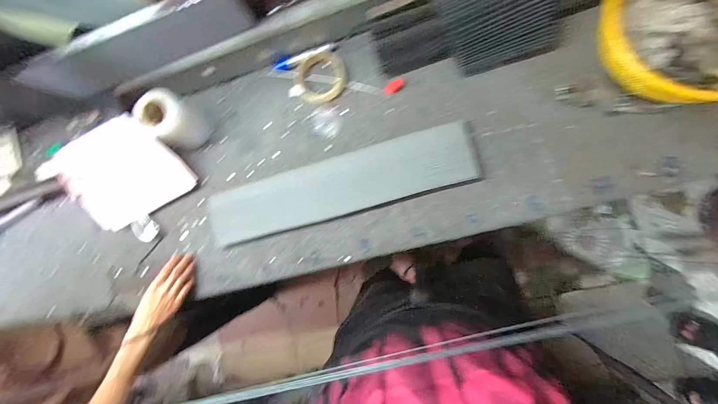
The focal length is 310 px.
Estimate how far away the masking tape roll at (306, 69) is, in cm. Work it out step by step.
Edge pixels: (293, 78), (347, 78)
True size ≈ 10.2 cm
Apparent size = 347 − 293 = 54 px
Distance from the camera = focal length × true size / apparent size = 310 × 10.2 / 54 = 58.6 cm
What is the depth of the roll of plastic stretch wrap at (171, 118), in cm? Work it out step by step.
Edge pixels: (141, 96), (204, 144)
True size ≈ 14.8 cm
Apparent size = √((204 − 141)² + (144 − 96)²) = 79 px
Distance from the camera = focal length × true size / apparent size = 310 × 14.8 / 79 = 58.1 cm
